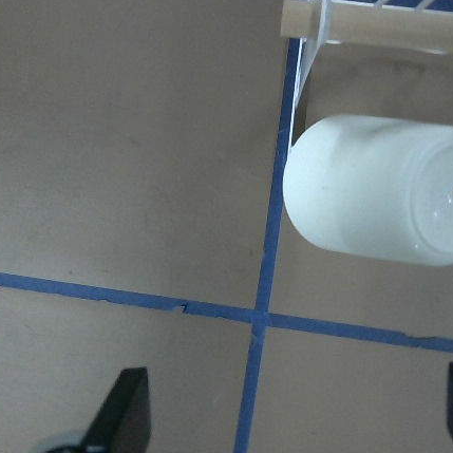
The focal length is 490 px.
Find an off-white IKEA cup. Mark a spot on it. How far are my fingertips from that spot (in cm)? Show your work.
Where the fingertips would meet: at (294, 376), depth: about 16.0 cm
Off-white IKEA cup: at (379, 188), depth: about 19.9 cm
Forward = object depth - fingertip depth = 19.9 - 16.0 = 3.9 cm
Right of the fingertips: about 3.7 cm
Down from the fingertips: about -6.2 cm
Distance = sqrt(forward^2 + right^2 + down^2) = sqrt(3.9^2 + 3.7^2 + (-6.2)^2) = 8.2 cm
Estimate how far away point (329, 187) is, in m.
0.223
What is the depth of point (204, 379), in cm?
35.9
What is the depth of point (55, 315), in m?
0.362
